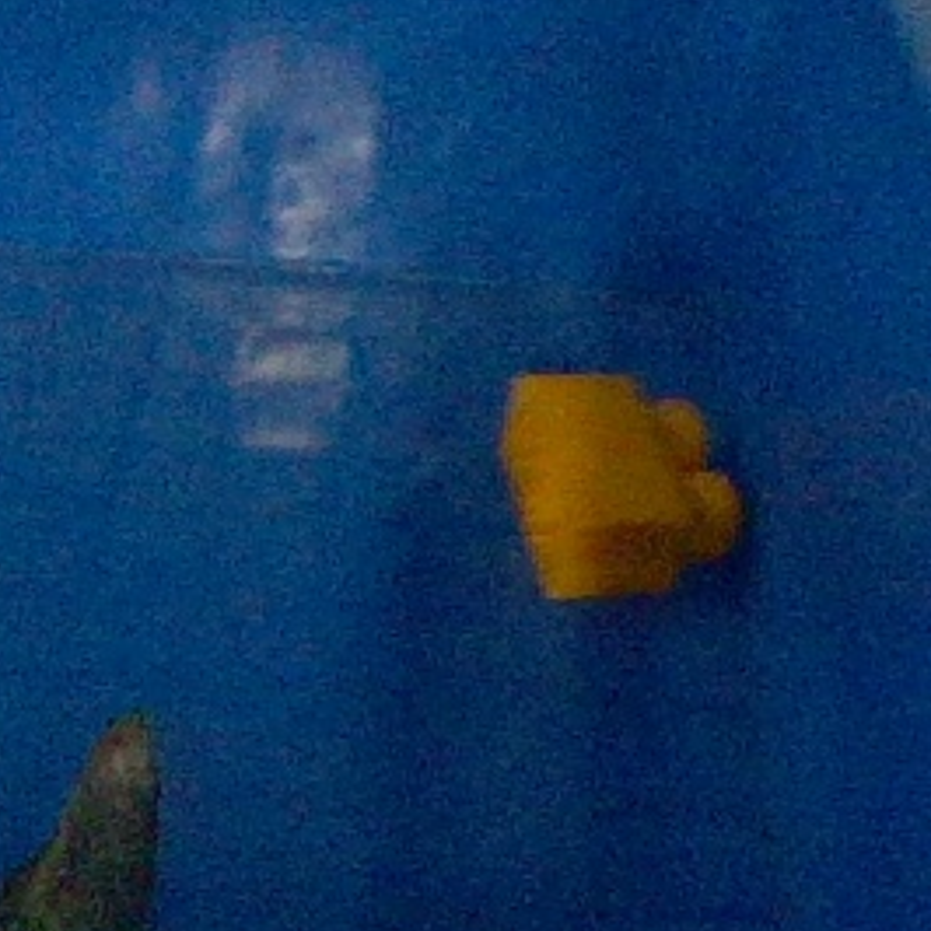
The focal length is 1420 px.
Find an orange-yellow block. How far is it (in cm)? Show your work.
Pixel: (621, 495)
Endpoints: (511, 491), (717, 475)
Apparent size = sqrt((717 - 511)**2 + (491 - 475)**2) = 207 px
Physical size ~ 6.1 cm
Depth = focal length * physical size / apparent size = 1420 * 6.1 / 207 = 41.8 cm
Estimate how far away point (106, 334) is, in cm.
46.2
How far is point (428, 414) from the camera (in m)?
0.452
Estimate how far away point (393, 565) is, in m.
0.409
